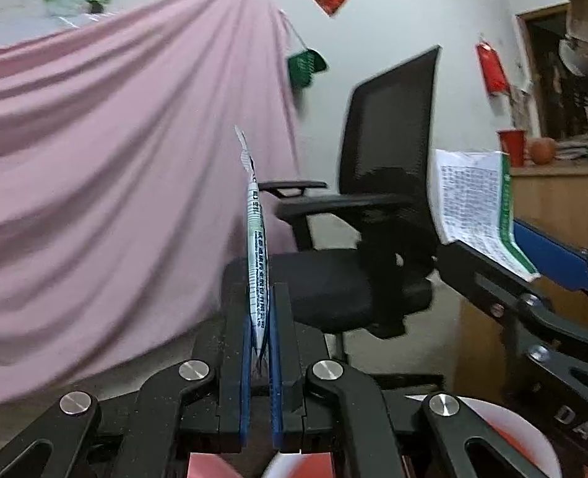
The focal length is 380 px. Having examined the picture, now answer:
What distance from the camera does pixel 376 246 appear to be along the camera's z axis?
1.960ft

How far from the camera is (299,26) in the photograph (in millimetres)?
1276

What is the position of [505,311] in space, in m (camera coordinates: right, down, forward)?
(0.072, 0.026, 0.114)

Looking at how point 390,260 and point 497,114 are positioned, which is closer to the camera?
point 390,260

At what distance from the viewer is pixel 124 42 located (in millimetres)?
880

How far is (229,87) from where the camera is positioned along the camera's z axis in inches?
42.56

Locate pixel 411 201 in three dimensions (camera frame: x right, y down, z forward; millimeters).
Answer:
(188, -56, 585)

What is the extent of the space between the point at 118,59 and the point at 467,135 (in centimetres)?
190.5

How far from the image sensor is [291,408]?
0.077 metres

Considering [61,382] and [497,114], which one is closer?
[61,382]

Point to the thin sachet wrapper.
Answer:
(256, 258)

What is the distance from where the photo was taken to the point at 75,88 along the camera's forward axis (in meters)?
0.815

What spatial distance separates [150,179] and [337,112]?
30.82 inches

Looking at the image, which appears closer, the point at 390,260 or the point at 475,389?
the point at 390,260

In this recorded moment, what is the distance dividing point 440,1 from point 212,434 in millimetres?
2480

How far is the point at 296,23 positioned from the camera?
1.264 metres

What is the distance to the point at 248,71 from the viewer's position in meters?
1.110

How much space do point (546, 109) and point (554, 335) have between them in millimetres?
3596
